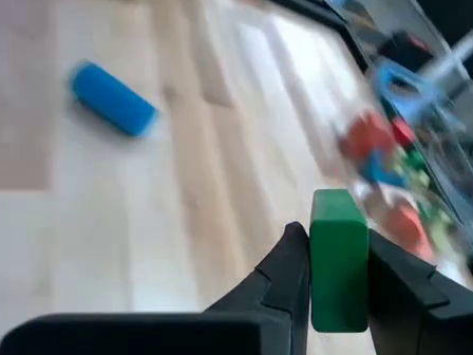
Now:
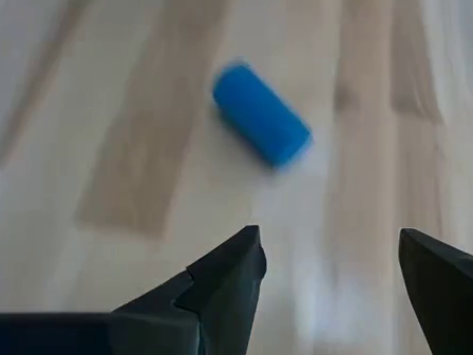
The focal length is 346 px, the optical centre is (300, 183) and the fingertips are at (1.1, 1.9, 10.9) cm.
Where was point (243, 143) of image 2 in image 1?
[100, 121]
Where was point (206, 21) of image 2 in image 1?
[38, 33]
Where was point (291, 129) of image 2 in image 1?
[143, 110]
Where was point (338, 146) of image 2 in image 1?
[172, 123]
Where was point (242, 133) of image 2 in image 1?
[103, 112]
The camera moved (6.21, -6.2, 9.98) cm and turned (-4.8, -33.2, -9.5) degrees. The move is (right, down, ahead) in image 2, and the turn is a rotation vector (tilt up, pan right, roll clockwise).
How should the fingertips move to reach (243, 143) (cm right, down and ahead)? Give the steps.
Same point in image 1: (100, 121)
Lens distortion: small
With the camera's turn undone = (100, 121) rotated by (4.8, 33.2, 9.5) degrees = (330, 87)
Shift in x = 330 - 243 = 87 px
Pixels from centre = 330 - 300 = 30 px
Depth = (focal length · move right - pixels from centre · move ahead) / shift = (346 · 6.21 - 30 · 9.98) / 87 = (2148.66 - 299.4) / 87 = 1849.26 / 87 = 21.3 cm
Right of the camera = (x - centre x) · depth / focal length = (243 - 300) · 21.3 / 346 = -3.5 cm
Down from the camera = (y - centre y) · depth / focal length = (143 - 183) · 21.3 / 346 = -2.5 cm
From the fingertips = (right, down, depth) - fingertips = (-3.5, -2.5, 21.3) - (1.1, 1.9, 10.9) = (-4.6, -4.4, 10.4) cm
Is that point where the fingertips would close? no
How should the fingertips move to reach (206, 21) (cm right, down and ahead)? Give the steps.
Same point in image 1: (38, 33)
Lens distortion: small
With the camera's turn undone = (38, 33) rotated by (4.8, 33.2, 9.5) degrees = (295, 10)
Shift in x = 295 - 206 = 89 px
Pixels from centre = 295 - 300 = -5 px
Depth = (focal length · move right - pixels from centre · move ahead) / shift = (346 · 6.21 - (-5) · 9.98) / 89 = (2148.66 - (-49.9)) / 89 = 2198.56 / 89 = 24.7 cm
Right of the camera = (x - centre x) · depth / focal length = (206 - 300) · 24.7 / 346 = -6.7 cm
Down from the camera = (y - centre y) · depth / focal length = (21 - 183) · 24.7 / 346 = -11.6 cm
From the fingertips = (right, down, depth) - fingertips = (-6.7, -11.6, 24.7) - (1.1, 1.9, 10.9) = (-7.8, -13.5, 13.8) cm
Is that point where the fingertips would close? no
